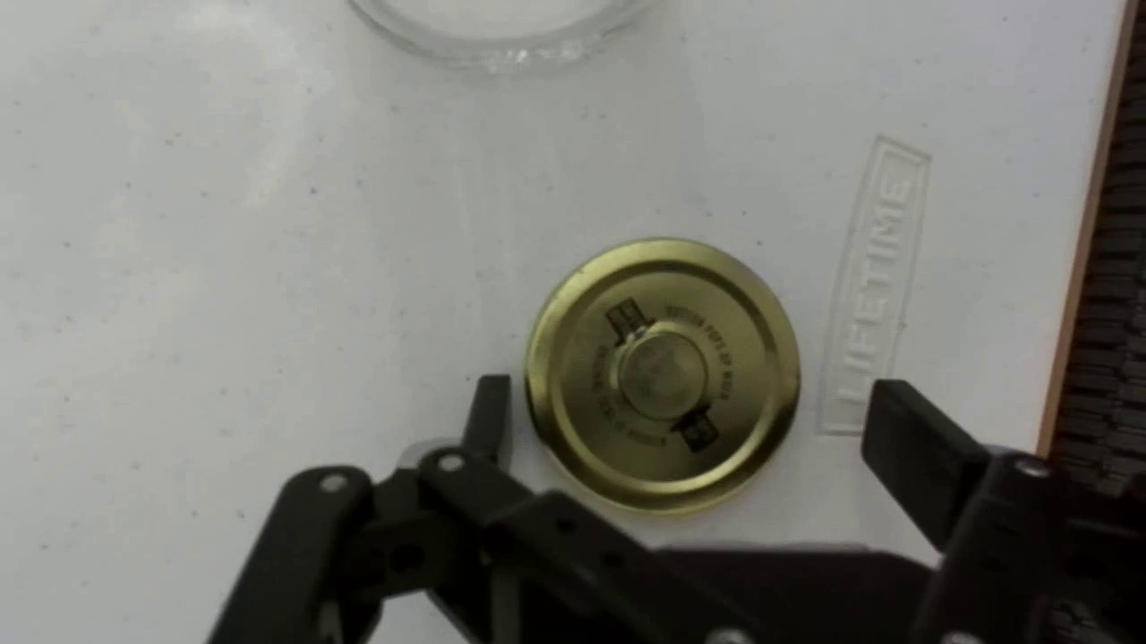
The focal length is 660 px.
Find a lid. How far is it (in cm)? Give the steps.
Location: (662, 359)
Edges: (580, 482), (743, 265)
Size in the image = √((743 - 580)² + (482 - 265)²) = 271 px
Real size ≈ 6.5 cm
Distance from the camera = focal length · real size / size in the image = 660 · 6.5 / 271 = 15.8 cm
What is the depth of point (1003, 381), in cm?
17.0
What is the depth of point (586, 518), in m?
0.09
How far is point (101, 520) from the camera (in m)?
0.16
